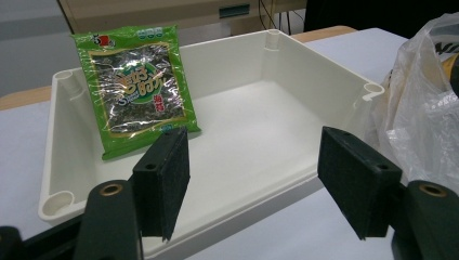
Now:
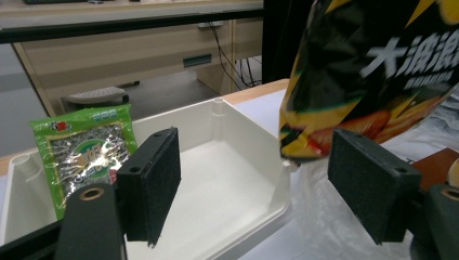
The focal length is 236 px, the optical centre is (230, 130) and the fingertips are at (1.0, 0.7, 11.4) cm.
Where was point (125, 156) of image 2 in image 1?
[171, 83]
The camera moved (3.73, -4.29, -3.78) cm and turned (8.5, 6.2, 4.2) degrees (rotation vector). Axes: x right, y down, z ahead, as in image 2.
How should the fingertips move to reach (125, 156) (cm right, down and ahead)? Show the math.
In image 1: (171, 83)
Lens distortion: small
Corrected for the turn = (171, 83) rotated by (-8.5, -6.2, -4.2) degrees = (142, 123)
Shift in y = 123 − 156 = -33 px
Pixels from centre = 123 − 130 = -7 px
Depth = (focal length × move down − pixels from centre × move ahead) / shift = (236 × (-4.29) − (-7) × (-3.78)) / (-33) = (-1012.44 − 26.46) / (-33) = -1038.9 / (-33) = 31.5 cm
Right of the camera ≈ -14.1 cm
Down from the camera ≈ 3.6 cm
Offset = (right, down, depth) − fingertips = (-14.1, 3.6, 31.5) − (1.0, 0.7, 11.4) = (-15.1, 2.9, 20.1) cm
Between the fingers? no
